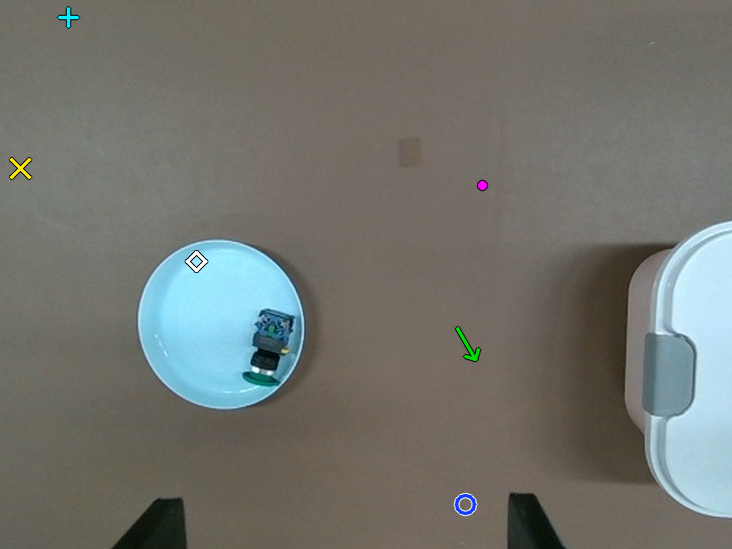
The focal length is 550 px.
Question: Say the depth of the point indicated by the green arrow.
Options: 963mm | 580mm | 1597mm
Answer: 580mm

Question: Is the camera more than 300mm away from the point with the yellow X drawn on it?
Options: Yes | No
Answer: Yes

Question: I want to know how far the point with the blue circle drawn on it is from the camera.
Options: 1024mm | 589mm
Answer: 589mm

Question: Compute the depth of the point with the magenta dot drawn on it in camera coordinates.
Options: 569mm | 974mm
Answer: 569mm

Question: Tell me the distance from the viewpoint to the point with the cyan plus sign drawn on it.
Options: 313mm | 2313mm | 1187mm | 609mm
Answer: 609mm

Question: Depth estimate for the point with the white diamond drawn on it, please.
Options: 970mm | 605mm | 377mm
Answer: 605mm

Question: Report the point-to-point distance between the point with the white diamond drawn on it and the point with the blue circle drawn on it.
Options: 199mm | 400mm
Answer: 400mm

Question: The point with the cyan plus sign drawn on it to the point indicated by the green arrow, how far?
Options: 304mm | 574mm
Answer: 574mm

